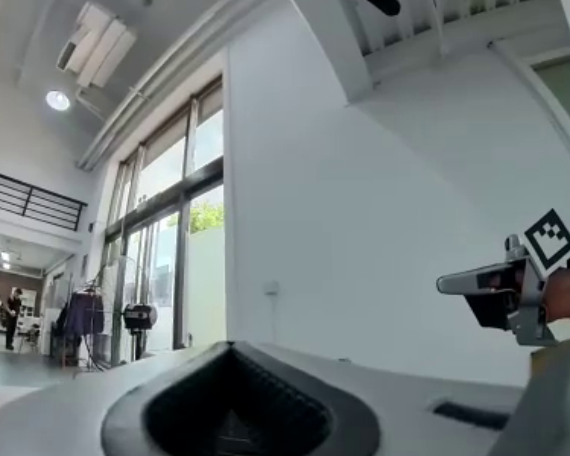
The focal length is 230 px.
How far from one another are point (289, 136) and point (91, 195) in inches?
213.24

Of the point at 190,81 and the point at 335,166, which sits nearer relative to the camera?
the point at 335,166

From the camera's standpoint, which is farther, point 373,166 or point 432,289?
point 373,166

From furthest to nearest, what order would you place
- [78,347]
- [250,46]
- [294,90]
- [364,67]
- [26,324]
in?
[26,324], [78,347], [250,46], [294,90], [364,67]

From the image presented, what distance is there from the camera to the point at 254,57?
2347 millimetres

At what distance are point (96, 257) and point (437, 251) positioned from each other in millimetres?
5121

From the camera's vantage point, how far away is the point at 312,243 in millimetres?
1444

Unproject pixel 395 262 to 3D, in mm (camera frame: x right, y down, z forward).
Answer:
(584, 175, 1198)

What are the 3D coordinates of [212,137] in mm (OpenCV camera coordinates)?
(-951, -1249, 2886)

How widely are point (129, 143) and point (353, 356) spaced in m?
5.338

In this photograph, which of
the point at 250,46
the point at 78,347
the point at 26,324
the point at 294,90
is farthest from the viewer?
the point at 26,324

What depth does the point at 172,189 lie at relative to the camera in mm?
2806

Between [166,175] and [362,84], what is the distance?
300.6cm

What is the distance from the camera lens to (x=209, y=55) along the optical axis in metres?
2.956

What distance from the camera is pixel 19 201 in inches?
112.61

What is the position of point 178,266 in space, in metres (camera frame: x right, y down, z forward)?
(-1.192, 0.451, 2.388)

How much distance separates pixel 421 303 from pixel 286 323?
2.479 ft

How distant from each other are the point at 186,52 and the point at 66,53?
6.557ft

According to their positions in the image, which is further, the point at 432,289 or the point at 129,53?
the point at 129,53

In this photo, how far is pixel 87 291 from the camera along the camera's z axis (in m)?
2.750

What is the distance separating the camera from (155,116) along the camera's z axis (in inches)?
142.84

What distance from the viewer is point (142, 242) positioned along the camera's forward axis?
9.867 feet

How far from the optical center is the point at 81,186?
14.227 ft
